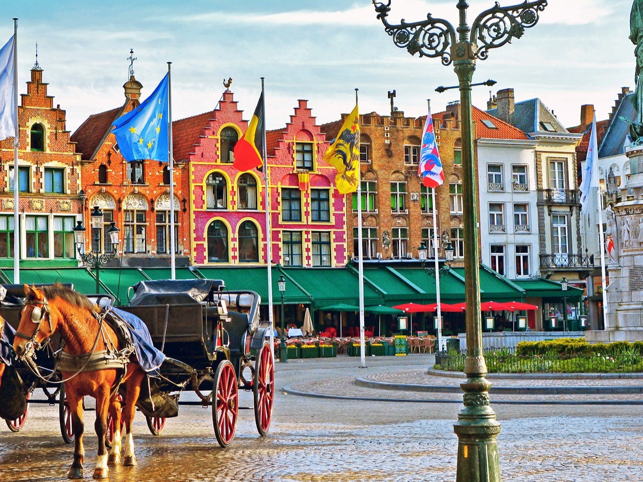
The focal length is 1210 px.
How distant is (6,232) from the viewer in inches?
1786

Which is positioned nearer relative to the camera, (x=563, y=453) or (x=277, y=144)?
(x=563, y=453)

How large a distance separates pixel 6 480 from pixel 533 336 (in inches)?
1333

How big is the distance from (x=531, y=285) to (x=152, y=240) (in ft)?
61.3

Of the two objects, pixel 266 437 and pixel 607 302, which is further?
pixel 607 302

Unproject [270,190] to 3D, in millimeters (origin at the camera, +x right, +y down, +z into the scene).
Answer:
(-2153, -2142, 51248)

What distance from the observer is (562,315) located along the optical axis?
188ft

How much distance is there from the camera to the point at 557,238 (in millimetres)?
59247

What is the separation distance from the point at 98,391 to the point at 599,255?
169ft

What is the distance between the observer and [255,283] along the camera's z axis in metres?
48.3

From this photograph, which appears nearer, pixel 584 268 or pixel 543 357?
pixel 543 357

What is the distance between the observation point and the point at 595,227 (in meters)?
60.5

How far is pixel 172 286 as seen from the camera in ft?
49.5

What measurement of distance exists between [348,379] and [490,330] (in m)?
22.7

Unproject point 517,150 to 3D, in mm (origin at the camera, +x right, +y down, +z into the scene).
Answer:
(9472, -4371, 58518)

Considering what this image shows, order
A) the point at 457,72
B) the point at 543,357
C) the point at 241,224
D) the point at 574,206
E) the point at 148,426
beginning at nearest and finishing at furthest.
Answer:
1. the point at 457,72
2. the point at 148,426
3. the point at 543,357
4. the point at 241,224
5. the point at 574,206

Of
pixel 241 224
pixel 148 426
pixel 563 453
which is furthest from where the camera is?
pixel 241 224

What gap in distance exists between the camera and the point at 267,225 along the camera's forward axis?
5009 centimetres

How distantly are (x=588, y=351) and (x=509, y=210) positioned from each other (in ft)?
107

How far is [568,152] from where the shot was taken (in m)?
60.2

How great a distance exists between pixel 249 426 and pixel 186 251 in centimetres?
3280

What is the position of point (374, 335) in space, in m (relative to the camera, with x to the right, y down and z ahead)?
(2.18, 3.94, 50.31)

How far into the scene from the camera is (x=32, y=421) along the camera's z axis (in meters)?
17.6
